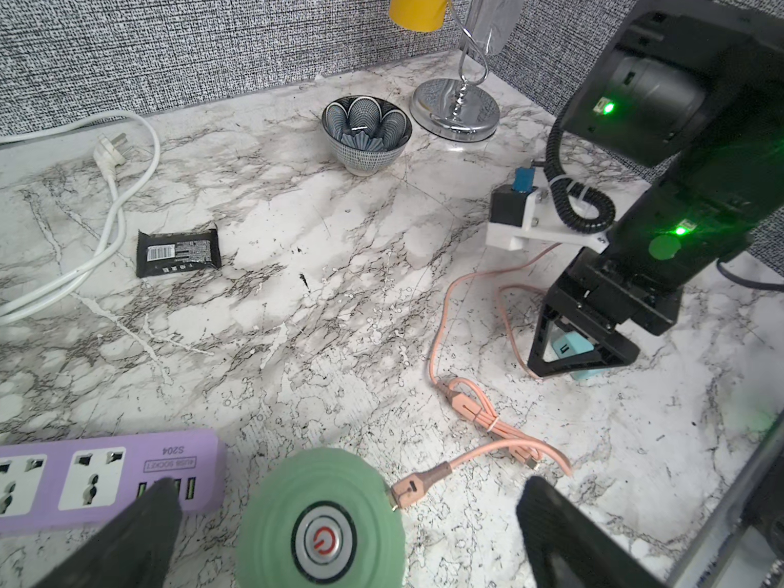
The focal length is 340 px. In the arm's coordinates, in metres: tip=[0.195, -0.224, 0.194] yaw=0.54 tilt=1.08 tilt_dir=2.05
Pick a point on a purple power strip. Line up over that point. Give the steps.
Purple power strip: at (63, 483)
Going straight down, the gripper lands at: (325, 515)
Offset right in the image ≈ -0.161 m
Offset up in the image ≈ 0.022 m
Image right, in the arm's axes = (cos(yaw), sin(yaw)) = (cos(0.54), sin(0.54)) = (0.858, 0.514)
Image up, in the arm's axes = (-sin(yaw), cos(yaw)) = (-0.514, 0.858)
Move = offset right × image right + offset up × image up = -0.161 × (0.858, 0.514) + 0.022 × (-0.514, 0.858) = (-0.149, -0.064) m
Goal = tip + move = (0.195, -0.224) + (-0.149, -0.064) = (0.046, -0.288) m
Distance to move = √((-0.149)² + (-0.064)²) = 0.162 m
Lined up to begin with (within 0.02 m)? 0.162 ≥ 0.02, so no
